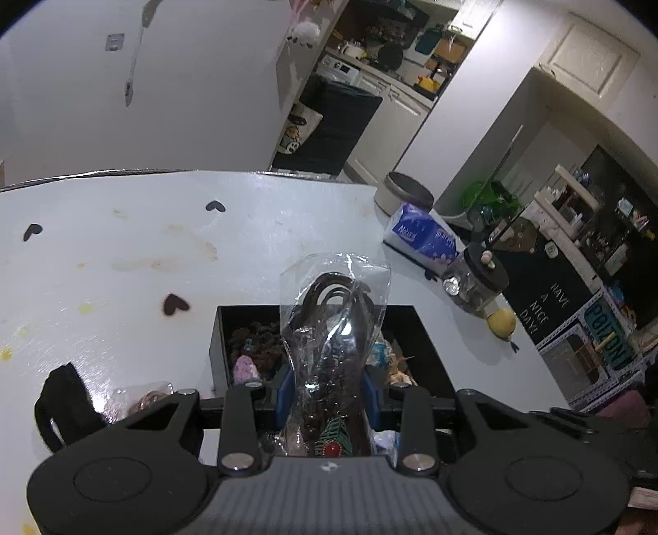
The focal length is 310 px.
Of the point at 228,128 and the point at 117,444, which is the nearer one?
the point at 117,444

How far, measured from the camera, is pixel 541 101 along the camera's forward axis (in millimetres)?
1213

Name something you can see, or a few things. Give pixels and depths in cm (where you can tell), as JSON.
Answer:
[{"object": "black box", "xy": [217, 342], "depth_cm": 21.4}, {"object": "small clear packet", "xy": [144, 399]}]

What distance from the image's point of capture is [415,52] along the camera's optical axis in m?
2.013

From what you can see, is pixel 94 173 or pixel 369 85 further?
pixel 369 85

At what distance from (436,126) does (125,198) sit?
1855mm

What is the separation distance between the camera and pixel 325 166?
1.333 m

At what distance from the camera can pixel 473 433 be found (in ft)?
0.225

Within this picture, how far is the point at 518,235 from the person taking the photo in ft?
4.640

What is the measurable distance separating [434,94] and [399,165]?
57.6 cm

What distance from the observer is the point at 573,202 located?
1139 mm

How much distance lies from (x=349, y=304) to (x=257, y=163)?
113.4 cm

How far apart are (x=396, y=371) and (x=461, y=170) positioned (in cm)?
165.6

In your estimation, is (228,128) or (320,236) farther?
(228,128)

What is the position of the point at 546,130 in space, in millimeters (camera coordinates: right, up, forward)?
(1434, 1116, 1391)

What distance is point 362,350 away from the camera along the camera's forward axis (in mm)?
146

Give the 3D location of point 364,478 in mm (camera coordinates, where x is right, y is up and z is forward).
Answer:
(8, -37, 56)

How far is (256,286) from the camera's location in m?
0.334
